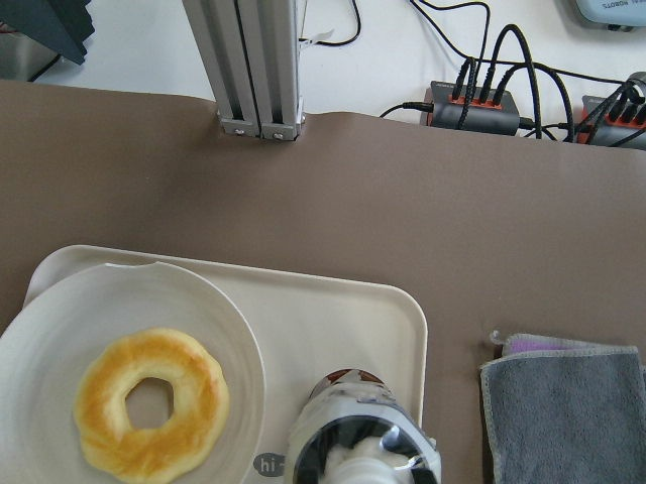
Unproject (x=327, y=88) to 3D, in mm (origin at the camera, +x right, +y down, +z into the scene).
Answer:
(4, -176, 540)

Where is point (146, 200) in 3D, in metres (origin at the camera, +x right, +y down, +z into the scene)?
(-0.148, -0.034, 0.389)

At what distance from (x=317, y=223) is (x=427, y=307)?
4.43 inches

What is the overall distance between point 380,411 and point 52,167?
343mm

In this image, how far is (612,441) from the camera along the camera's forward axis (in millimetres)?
346

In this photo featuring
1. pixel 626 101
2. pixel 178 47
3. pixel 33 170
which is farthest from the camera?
pixel 178 47

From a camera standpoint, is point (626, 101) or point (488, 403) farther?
point (626, 101)

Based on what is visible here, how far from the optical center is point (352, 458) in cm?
19.0

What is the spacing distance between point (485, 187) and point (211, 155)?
23.7 centimetres

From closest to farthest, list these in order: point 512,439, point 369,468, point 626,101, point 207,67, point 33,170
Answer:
1. point 369,468
2. point 207,67
3. point 512,439
4. point 33,170
5. point 626,101

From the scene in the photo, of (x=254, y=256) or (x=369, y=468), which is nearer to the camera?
(x=369, y=468)

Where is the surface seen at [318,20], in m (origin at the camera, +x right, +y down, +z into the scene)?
(-0.007, -0.266, 0.565)

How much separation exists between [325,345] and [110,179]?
0.226 metres

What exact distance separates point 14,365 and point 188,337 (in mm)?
127

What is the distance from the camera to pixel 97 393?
319mm

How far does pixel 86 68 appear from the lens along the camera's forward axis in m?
0.534

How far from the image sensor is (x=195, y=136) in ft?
1.329

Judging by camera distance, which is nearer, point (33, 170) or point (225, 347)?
point (225, 347)

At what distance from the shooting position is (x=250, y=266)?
1.237 ft

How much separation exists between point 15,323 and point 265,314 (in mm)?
178

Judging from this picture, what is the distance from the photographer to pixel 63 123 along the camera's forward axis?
405mm

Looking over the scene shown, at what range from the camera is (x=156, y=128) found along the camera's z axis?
0.406 m

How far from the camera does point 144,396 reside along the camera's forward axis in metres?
0.342
